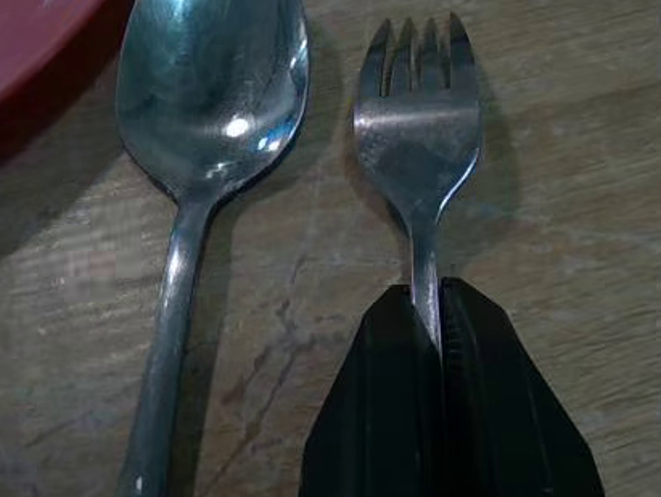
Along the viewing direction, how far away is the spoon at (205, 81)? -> 12cm
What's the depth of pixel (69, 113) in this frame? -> 13cm
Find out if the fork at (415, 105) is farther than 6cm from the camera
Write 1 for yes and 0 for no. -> 1
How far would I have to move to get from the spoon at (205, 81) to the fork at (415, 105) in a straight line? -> 4cm
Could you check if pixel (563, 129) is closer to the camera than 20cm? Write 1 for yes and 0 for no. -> 1
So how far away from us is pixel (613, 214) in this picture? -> 11cm
